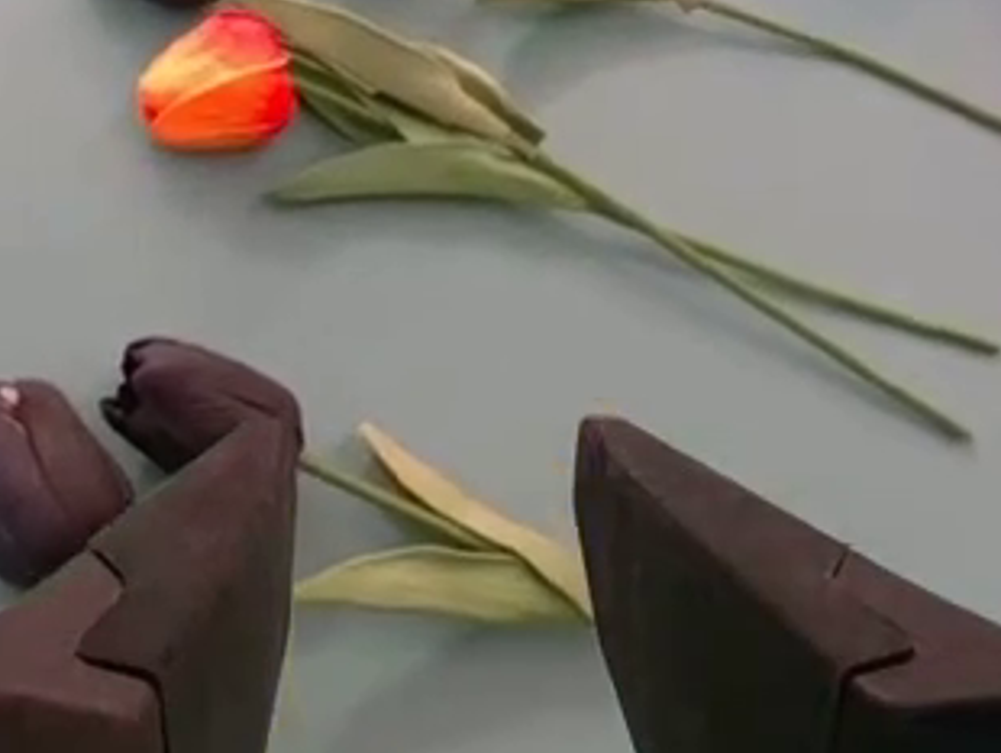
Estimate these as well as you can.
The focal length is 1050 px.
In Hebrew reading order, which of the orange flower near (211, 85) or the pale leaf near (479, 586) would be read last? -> The orange flower
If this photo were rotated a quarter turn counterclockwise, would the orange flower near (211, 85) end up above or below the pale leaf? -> Below
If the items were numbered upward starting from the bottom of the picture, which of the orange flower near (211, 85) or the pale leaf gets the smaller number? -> The pale leaf
